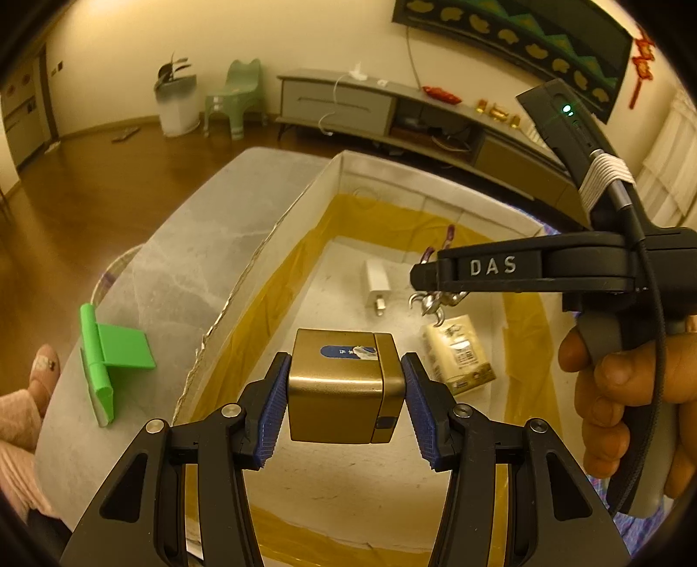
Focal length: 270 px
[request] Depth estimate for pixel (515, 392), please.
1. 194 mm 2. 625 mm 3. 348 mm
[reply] 1
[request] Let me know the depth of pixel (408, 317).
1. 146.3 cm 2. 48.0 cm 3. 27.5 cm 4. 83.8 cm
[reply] 3
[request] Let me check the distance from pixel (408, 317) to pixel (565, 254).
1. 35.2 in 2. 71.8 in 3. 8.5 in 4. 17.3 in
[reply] 3
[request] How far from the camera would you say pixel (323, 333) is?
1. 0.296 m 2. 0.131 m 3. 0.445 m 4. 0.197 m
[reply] 2
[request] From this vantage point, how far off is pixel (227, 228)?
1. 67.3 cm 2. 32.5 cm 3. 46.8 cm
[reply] 2
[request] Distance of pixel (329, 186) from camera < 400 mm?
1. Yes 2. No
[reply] 1
